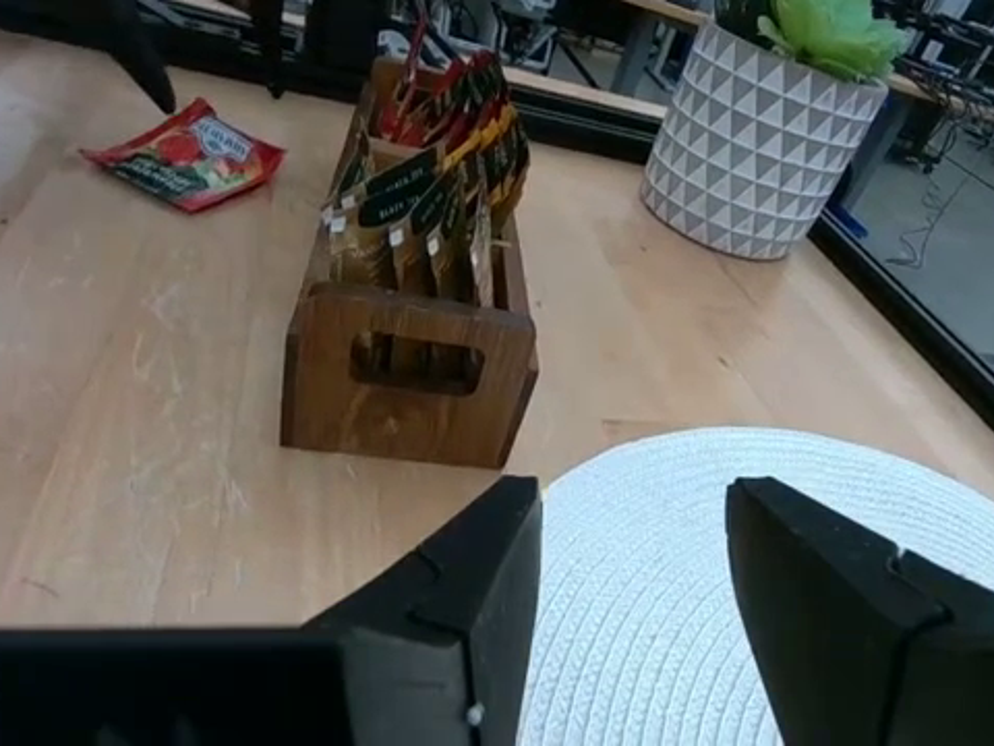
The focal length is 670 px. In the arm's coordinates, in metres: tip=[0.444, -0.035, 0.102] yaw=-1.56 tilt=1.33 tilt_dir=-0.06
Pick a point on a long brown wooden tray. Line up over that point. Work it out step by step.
Long brown wooden tray: at (411, 355)
Spot straight below the gripper: below the picture
Gap right in the picture ≈ -0.049 m
Gap up in the picture ≈ 0.103 m
Picture right, in the arm's axes = (cos(yaw), sin(yaw)) = (cos(-1.56), sin(-1.56)) = (0.011, -1.000)
Picture up, in the arm's axes = (-sin(yaw), cos(yaw)) = (1.000, 0.011)
Move = gap right × picture right + gap up × picture up = -0.049 × (0.011, -1.000) + 0.103 × (1.000, 0.011) = (0.102, 0.050) m
Goal = tip + move = (0.444, -0.035) + (0.102, 0.050) = (0.546, 0.015) m
Length of the move = √(0.102² + 0.050²) = 0.114 m
Already lined up (within 0.02 m)? 0.114 ≥ 0.02, so no
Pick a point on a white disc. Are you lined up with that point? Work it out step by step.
White disc: at (939, 523)
Spot straight below the gripper: below the picture
Gap right in the picture ≈ 0.186 m
Gap up in the picture ≈ 0.127 m
Picture right, in the arm's axes = (cos(yaw), sin(yaw)) = (cos(-1.56), sin(-1.56)) = (0.011, -1.000)
Picture up, in the arm's axes = (-sin(yaw), cos(yaw)) = (1.000, 0.011)
Move = gap right × picture right + gap up × picture up = 0.186 × (0.011, -1.000) + 0.127 × (1.000, 0.011) = (0.129, -0.185) m
Goal = tip + move = (0.444, -0.035) + (0.129, -0.185) = (0.573, -0.220) m
Length of the move = √(0.129² + (-0.185)²) = 0.226 m
Lined up (within 0.02 m)? 0.226 ≥ 0.02, so no
